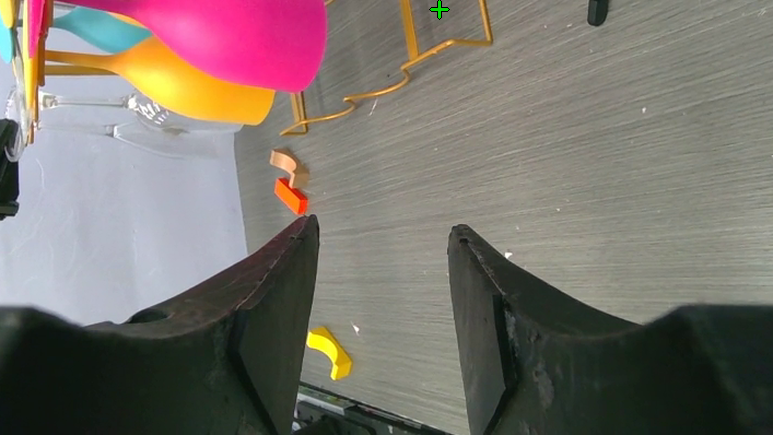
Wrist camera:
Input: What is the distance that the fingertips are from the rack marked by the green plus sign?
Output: around 385 mm
